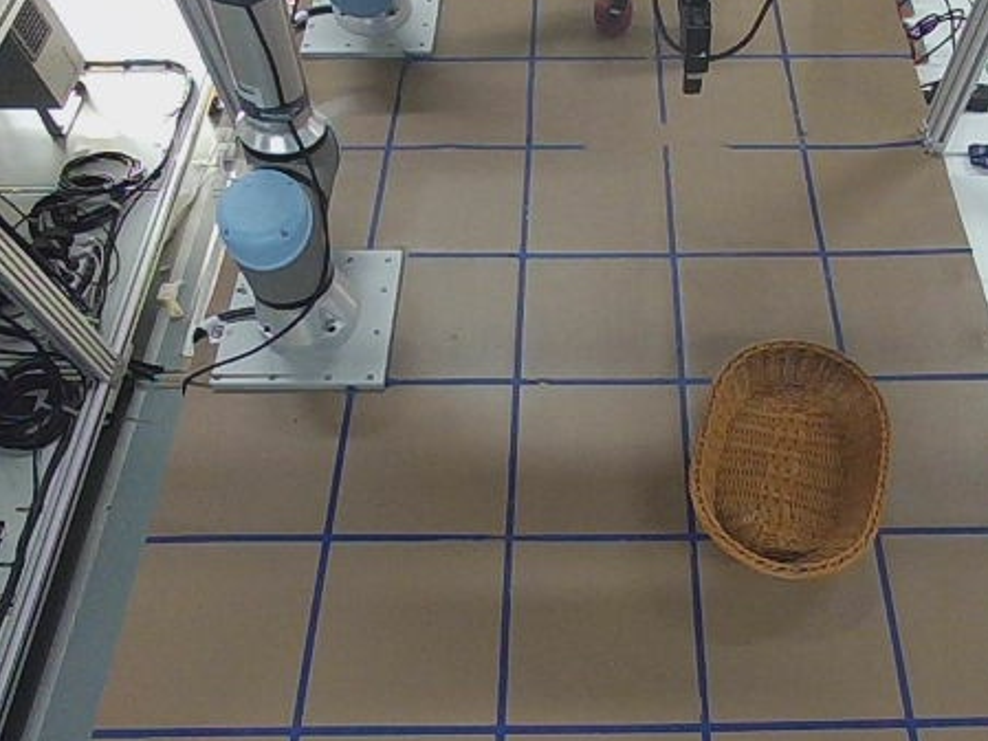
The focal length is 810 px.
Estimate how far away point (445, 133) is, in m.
1.444
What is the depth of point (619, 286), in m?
1.268
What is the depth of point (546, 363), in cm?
119.8
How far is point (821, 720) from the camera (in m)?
0.949
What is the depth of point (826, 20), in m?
1.597
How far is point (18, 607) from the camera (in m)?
1.693
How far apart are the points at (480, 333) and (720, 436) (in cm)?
39.6
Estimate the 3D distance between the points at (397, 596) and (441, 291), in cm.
48.6
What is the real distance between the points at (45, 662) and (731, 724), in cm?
161.1
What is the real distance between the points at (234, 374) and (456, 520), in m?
0.405
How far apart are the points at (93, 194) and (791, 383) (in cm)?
208.8
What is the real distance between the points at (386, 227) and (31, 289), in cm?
91.9
